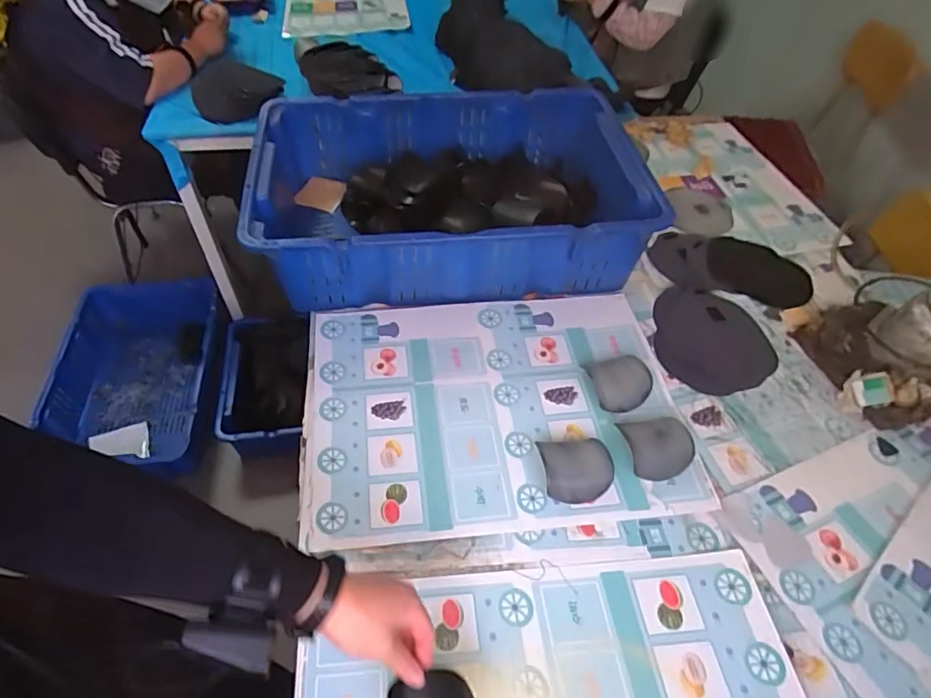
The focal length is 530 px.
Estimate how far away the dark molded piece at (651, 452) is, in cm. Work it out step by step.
Endpoints: (627, 443), (694, 443)
Actual size ≈ 9.1 cm
Apparent size = 694 − 627 = 67 px
Distance from the camera = focal length × actual size ÷ apparent size = 530 × 9.1 ÷ 67 = 72.0 cm
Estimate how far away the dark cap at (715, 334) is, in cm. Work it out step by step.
Endpoints: (651, 342), (771, 343)
Actual size ≈ 20.2 cm
Apparent size = √((771 − 651)² + (343 − 342)²) = 120 px
Distance from the camera = focal length × actual size ÷ apparent size = 530 × 20.2 ÷ 120 = 89.2 cm
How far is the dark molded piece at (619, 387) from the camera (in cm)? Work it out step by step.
Endpoints: (596, 393), (650, 371)
Actual size ≈ 8.7 cm
Apparent size = √((650 − 596)² + (393 − 371)²) = 58 px
Distance from the camera = focal length × actual size ÷ apparent size = 530 × 8.7 ÷ 58 = 79.5 cm
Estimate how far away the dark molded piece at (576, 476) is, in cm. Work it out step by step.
Endpoints: (544, 470), (614, 470)
Actual size ≈ 9.1 cm
Apparent size = 614 − 544 = 70 px
Distance from the camera = focal length × actual size ÷ apparent size = 530 × 9.1 ÷ 70 = 68.9 cm
